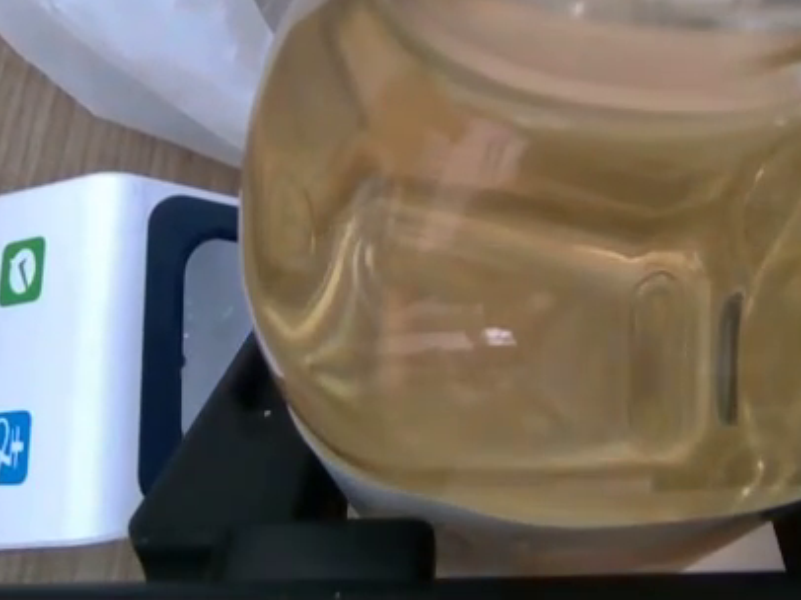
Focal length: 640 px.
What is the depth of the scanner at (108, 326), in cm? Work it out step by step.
Physical size ≈ 9.8 cm
Endpoints: (86, 546), (124, 175)
Apparent size = √((124 − 86)² + (546 − 175)²) = 373 px
Distance = focal length × physical size / apparent size = 640 × 9.8 / 373 = 16.8 cm
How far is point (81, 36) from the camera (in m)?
0.186
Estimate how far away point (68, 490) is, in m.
0.158
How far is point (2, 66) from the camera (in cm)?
20.4
